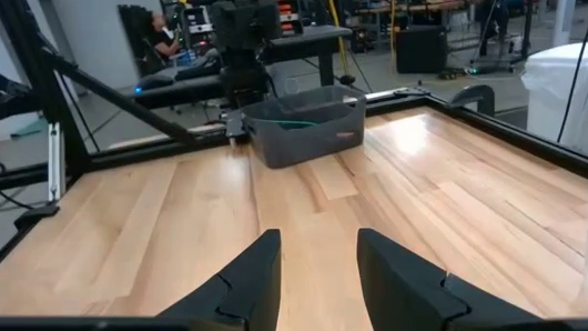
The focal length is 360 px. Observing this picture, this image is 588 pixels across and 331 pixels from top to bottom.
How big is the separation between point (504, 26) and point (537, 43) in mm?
548

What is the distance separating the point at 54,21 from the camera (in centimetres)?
509.9

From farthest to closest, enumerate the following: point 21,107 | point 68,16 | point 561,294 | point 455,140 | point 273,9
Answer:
point 68,16 → point 21,107 → point 455,140 → point 273,9 → point 561,294

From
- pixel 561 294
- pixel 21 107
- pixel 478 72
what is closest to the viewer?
pixel 561 294

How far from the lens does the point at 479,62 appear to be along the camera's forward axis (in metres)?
4.702

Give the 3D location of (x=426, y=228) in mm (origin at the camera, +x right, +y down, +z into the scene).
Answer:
(143, 68, 387)

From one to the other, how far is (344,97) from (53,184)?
1.784ft

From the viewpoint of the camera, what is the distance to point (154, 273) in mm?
380

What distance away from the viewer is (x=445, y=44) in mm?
4784

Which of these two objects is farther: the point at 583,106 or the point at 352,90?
the point at 583,106

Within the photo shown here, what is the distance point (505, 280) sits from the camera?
0.991 feet

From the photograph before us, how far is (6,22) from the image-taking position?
1.956 ft

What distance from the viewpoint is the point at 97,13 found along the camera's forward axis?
5.241 metres

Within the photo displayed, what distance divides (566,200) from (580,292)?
151 millimetres

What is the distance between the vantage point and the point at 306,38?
3.699ft

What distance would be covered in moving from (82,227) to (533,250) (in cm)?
55.0

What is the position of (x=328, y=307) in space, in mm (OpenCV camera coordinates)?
(30, 121, 303)

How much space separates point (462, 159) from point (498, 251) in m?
0.215

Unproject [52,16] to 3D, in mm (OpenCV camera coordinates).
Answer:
(-3396, -2097, 5076)

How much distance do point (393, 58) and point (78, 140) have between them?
5645 millimetres

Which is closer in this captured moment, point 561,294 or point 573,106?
point 561,294

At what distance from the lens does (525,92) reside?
11.935 ft
